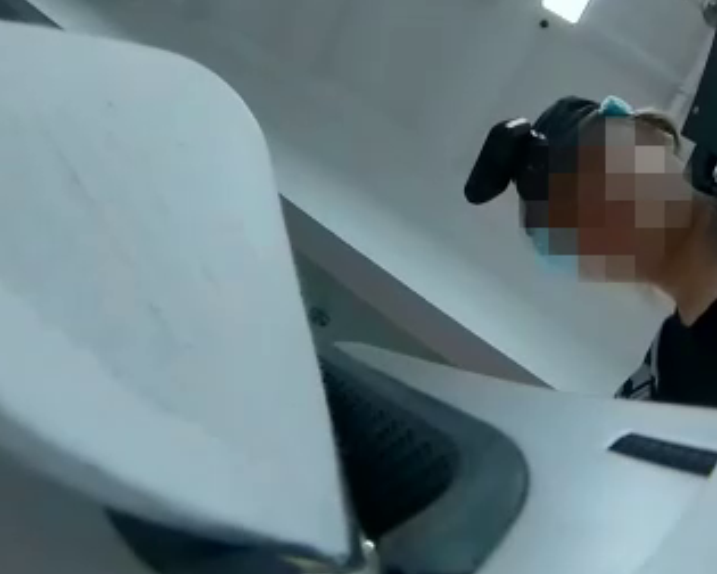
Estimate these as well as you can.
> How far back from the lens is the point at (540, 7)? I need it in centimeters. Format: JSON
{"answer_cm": 158.8}
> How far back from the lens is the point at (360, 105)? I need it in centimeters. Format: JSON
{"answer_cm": 242.2}
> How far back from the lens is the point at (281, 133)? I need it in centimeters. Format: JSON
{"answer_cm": 183.1}
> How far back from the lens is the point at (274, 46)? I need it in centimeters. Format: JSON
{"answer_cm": 239.1}
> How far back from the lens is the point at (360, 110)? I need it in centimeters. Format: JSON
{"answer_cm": 241.4}
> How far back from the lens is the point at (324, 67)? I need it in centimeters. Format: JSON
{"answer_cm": 235.9}
